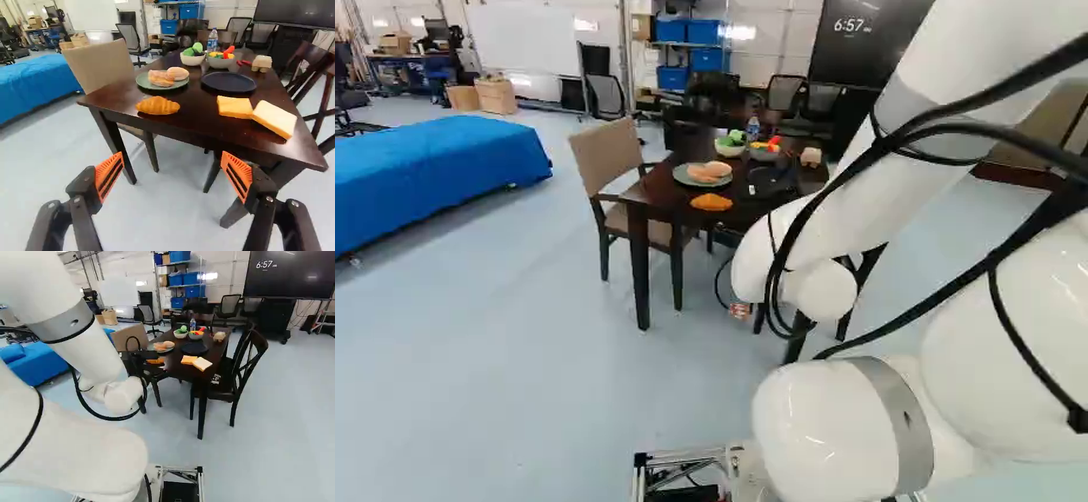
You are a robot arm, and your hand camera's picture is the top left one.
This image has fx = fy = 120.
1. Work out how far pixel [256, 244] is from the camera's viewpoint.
0.075 m
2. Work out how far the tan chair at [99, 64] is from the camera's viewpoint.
0.815 m
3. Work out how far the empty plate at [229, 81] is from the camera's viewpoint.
0.607 m
